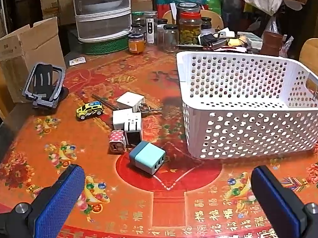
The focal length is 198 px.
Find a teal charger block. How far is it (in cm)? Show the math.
Location: (147, 157)
Opposite edges: (140, 169), (153, 144)
Apparent size = √((153 − 140)² + (169 − 144)²) = 28 px
True size ≈ 4.6 cm
Depth = focal length × true size / apparent size = 198 × 4.6 / 28 = 32.5 cm
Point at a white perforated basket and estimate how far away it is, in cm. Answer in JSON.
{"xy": [257, 102], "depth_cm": 45.5}
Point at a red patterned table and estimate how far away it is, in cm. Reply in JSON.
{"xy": [174, 205], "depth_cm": 26.6}
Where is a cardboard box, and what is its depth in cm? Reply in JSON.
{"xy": [28, 51], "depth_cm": 40.7}
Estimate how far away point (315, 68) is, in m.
0.915
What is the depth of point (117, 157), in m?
0.339
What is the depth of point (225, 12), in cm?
123.9
